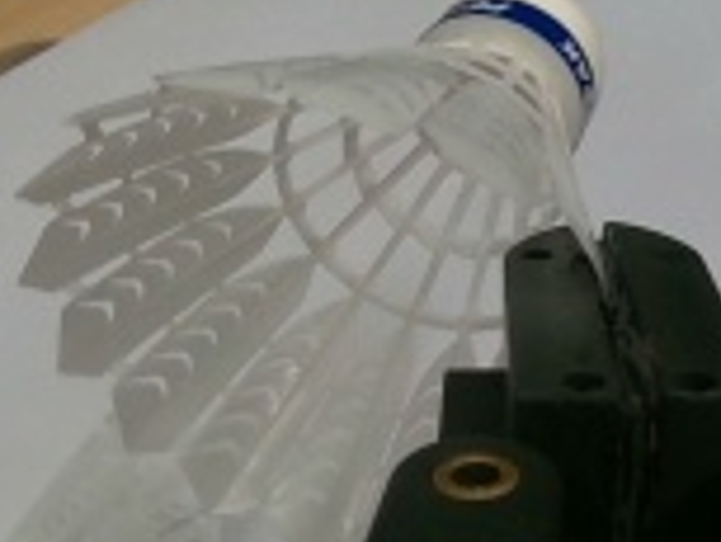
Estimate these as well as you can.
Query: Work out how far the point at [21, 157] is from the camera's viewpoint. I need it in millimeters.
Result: Roughly 378 millimeters.
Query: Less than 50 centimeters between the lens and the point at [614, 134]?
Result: yes
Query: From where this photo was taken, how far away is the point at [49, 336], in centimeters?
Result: 32.2 centimeters.
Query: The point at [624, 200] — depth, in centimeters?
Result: About 36.5 centimeters.
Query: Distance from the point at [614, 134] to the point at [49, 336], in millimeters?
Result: Close to 215 millimeters.
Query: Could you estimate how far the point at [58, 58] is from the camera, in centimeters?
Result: About 41.9 centimeters from the camera.
